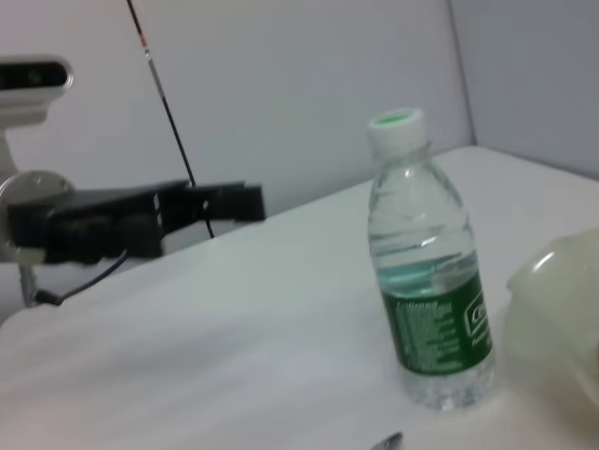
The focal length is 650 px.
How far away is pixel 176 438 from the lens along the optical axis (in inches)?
17.48

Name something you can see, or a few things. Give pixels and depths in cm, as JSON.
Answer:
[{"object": "green wrap label", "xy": [440, 325], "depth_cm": 36.9}]

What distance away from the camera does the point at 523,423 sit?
372 millimetres

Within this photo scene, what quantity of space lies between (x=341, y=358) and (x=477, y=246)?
0.600 feet

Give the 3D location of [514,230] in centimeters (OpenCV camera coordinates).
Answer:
(19.5, 0.5, 59.2)

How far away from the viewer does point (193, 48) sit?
2.435ft

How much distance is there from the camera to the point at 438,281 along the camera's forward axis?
0.362 m

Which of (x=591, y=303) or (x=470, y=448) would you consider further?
(x=591, y=303)

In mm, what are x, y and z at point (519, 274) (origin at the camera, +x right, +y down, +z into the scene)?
(142, 32, 420)

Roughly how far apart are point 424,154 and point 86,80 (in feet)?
1.598

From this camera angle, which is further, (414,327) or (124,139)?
(124,139)

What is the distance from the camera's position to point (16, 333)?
2.209 ft

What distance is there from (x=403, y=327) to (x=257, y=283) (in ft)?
0.893

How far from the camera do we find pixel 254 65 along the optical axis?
2.501 feet

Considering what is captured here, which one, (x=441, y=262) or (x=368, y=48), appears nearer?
(x=441, y=262)

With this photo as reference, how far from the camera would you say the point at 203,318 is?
594 millimetres

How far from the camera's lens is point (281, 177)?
815 mm

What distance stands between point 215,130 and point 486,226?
1.115 ft
